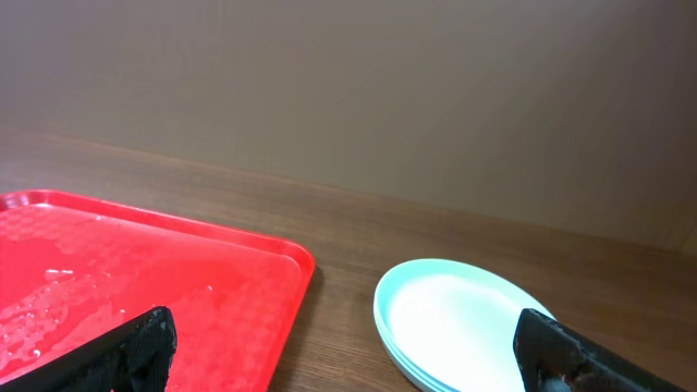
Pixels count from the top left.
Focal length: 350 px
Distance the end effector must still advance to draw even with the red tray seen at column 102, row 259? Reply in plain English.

Projected onto the approach axis, the distance from the fingertips to the red tray seen at column 102, row 259 comes to 9.3 in.

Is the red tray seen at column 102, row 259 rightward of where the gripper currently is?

no

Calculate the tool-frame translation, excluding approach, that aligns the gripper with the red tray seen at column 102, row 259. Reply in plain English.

The in-plane displacement from the gripper axis to the red tray seen at column 102, row 259 amounts to 10.2 in left and 5.8 in down.

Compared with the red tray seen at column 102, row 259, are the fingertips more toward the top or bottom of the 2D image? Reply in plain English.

The fingertips are closer to the bottom edge than the red tray seen at column 102, row 259.

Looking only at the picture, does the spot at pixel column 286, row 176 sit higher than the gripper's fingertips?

Yes.

